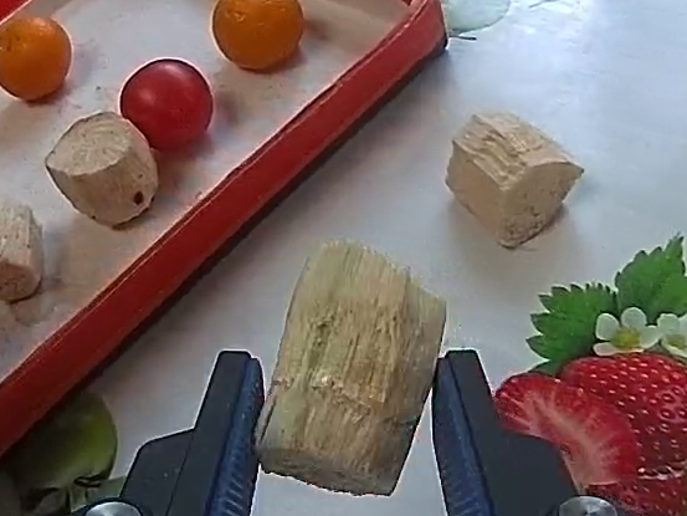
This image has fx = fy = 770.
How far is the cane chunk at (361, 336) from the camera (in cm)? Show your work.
Actual size: about 3.9 cm
Edge pixels: (322, 487), (383, 254)
Apparent size = sqrt((383 - 322)^2 + (487 - 254)^2) = 241 px
Distance from the camera = focal length * actual size / apparent size = 770 * 3.9 / 241 = 12.5 cm
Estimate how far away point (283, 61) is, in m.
0.29
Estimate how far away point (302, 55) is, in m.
0.29
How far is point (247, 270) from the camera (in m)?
0.23
